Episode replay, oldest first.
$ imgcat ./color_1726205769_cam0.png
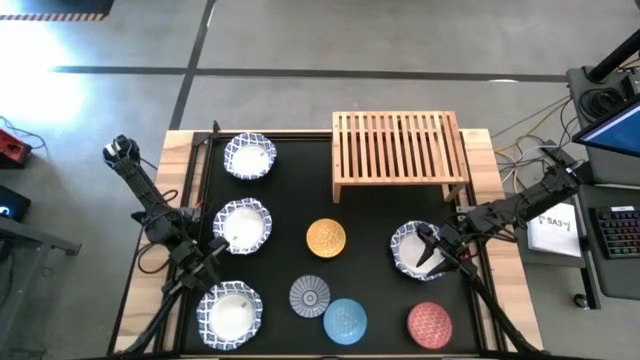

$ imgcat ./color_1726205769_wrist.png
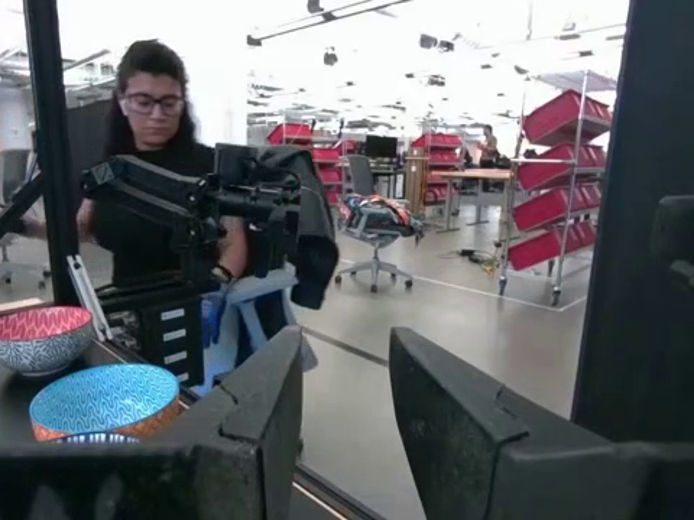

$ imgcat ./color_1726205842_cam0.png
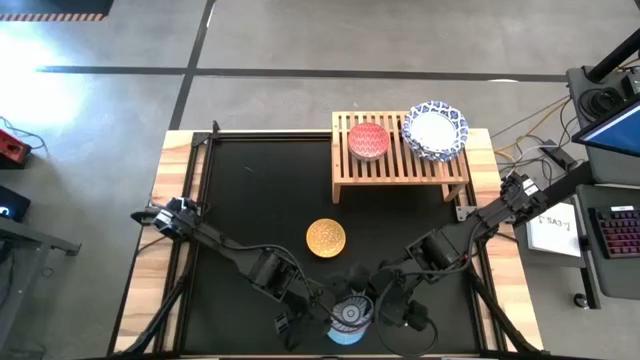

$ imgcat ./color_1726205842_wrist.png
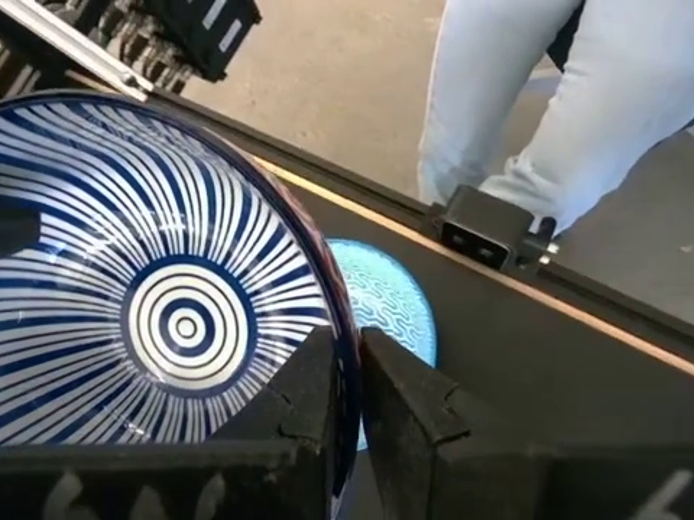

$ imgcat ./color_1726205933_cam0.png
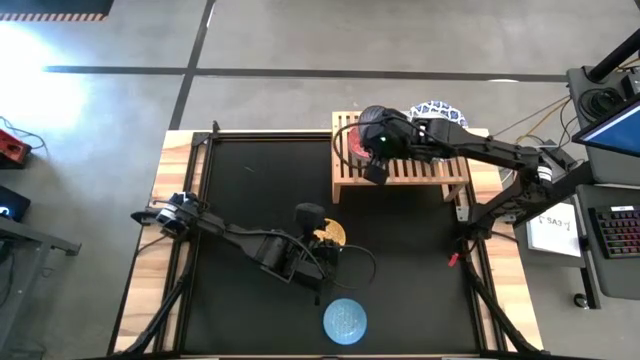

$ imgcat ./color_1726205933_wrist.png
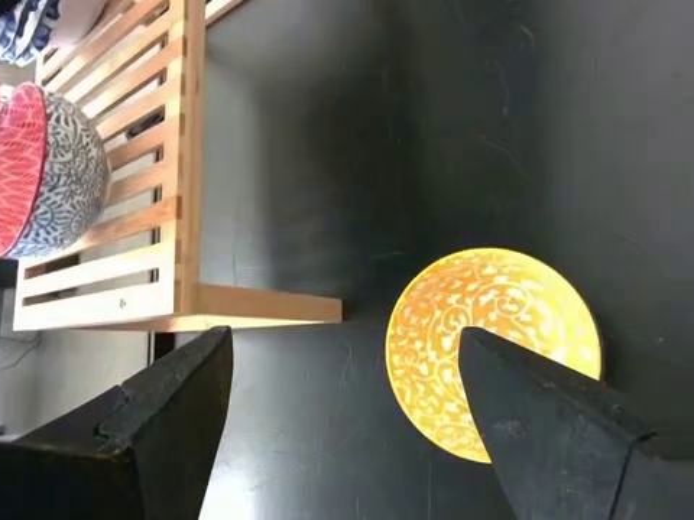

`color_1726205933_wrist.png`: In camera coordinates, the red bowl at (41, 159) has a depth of 27 centimeters.
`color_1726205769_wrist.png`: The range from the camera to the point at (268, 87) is 505 centimeters.
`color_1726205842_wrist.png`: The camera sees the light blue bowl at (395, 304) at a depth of 27 centimeters.
